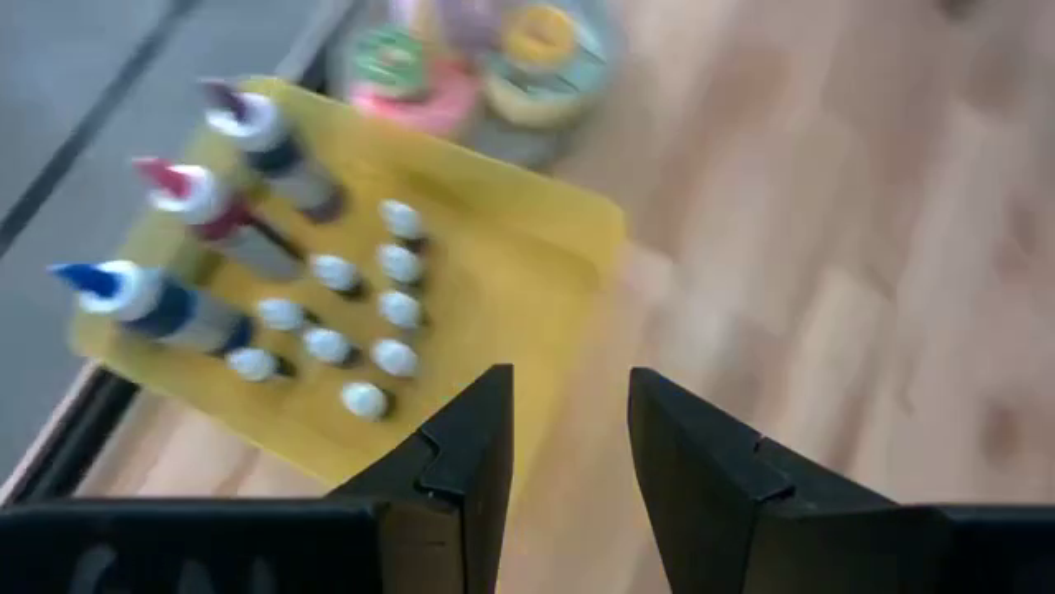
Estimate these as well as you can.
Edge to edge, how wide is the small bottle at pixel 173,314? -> Approx. 1.2 inches.
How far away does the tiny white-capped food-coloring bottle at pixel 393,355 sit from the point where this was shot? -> Approx. 11.4 inches.
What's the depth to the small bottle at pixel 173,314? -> Approx. 10.7 inches.
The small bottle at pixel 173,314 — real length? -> Approx. 4.3 inches.
